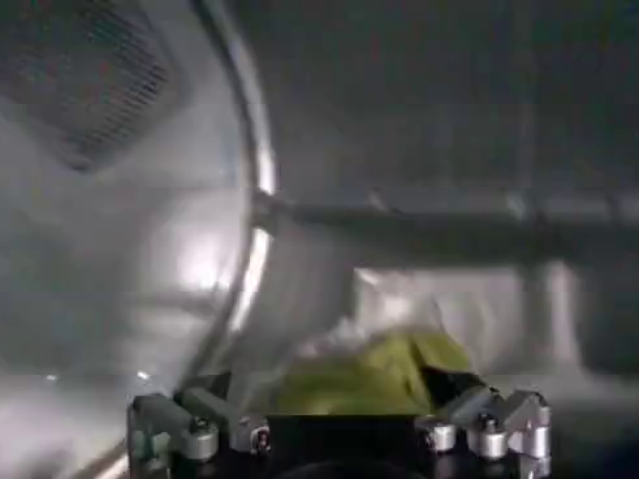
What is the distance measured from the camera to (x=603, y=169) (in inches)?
9.97

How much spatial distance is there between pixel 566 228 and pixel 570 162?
0.126 ft

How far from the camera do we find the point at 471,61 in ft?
0.79

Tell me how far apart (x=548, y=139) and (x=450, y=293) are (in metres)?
0.10

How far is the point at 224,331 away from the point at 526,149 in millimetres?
207

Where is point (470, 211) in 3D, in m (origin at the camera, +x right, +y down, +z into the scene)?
(0.088, -0.016, 0.255)

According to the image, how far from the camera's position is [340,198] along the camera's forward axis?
0.827 ft

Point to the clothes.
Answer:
(372, 371)

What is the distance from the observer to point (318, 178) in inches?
9.87

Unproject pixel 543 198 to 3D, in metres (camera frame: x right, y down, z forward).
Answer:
(0.130, -0.024, 0.255)

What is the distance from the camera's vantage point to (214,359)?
25.6cm

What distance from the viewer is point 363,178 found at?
0.25m

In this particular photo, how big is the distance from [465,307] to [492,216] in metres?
0.06

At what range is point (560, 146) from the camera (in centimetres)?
25.3

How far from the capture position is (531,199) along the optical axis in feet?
0.84
